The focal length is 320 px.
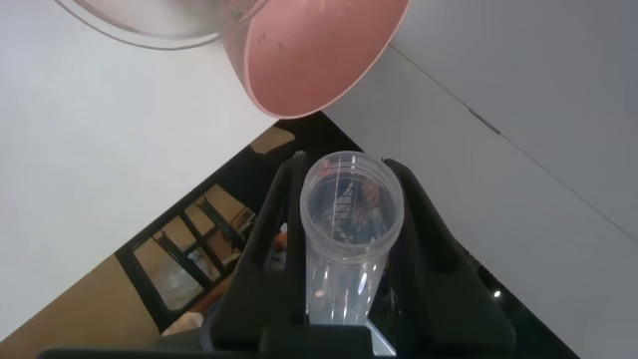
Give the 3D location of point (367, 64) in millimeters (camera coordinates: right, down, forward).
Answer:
(44, -102, 278)

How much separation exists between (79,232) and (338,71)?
0.276 m

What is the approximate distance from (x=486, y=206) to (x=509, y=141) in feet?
0.469

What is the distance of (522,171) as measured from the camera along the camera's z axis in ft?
1.238

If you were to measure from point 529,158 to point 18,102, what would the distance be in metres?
0.443

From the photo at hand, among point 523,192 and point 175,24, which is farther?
point 523,192

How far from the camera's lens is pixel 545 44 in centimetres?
25.7

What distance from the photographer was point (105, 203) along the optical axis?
0.950 ft

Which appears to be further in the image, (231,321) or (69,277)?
(69,277)

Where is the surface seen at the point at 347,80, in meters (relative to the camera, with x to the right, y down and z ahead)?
(0.027, -0.089, 0.281)

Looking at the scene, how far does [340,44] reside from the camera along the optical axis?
0.277 metres

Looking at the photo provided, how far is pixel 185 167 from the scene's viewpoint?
331mm

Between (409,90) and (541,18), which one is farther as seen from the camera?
(409,90)

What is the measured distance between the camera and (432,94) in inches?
16.45

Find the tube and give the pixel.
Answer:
(344,249)

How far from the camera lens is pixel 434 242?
0.087m

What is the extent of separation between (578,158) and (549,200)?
3.23 inches

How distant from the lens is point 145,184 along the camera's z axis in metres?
0.307
